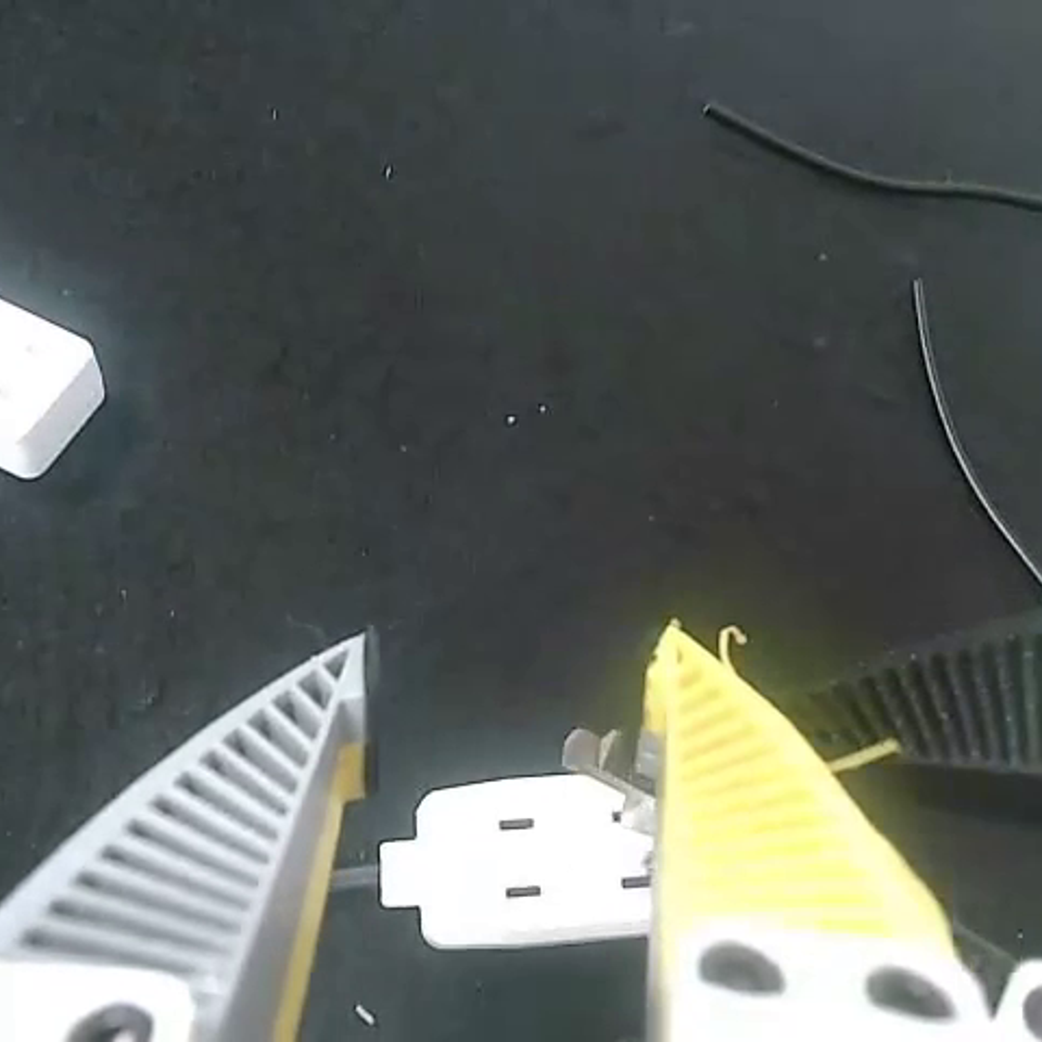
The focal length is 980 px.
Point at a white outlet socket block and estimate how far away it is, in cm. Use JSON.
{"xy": [513, 871], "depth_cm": 17.7}
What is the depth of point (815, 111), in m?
0.326
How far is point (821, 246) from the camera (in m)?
0.297
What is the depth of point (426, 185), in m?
0.281
